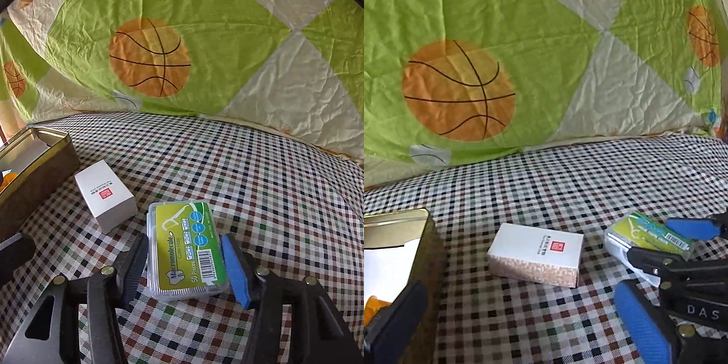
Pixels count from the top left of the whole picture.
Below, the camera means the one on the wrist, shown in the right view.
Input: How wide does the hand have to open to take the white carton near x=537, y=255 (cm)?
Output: ~4.7 centimetres
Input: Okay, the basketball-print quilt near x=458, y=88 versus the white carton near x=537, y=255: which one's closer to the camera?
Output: the white carton
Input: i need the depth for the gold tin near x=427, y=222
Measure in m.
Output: ~0.187 metres
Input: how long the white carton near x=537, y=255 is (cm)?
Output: ~7.4 centimetres
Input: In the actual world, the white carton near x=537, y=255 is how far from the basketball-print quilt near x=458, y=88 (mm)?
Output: ~243 millimetres
